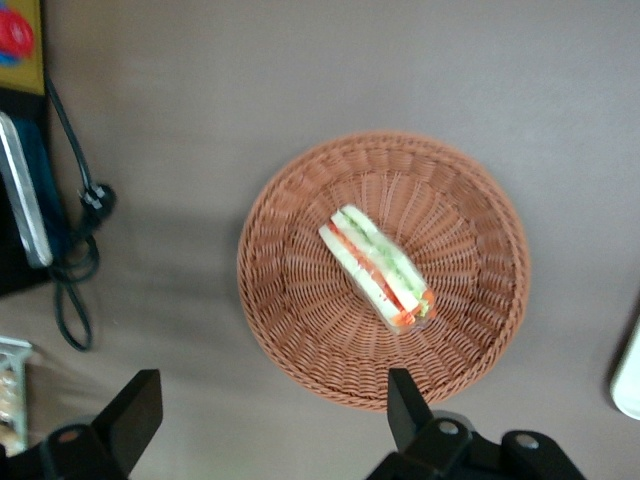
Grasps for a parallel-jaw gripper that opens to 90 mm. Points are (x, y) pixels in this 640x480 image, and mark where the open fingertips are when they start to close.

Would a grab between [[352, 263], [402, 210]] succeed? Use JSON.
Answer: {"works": false, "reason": "finger_hits_object"}

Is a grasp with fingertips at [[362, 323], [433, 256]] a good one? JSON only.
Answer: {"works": true}

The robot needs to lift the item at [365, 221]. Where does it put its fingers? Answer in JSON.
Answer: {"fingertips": [[367, 320], [427, 257]]}

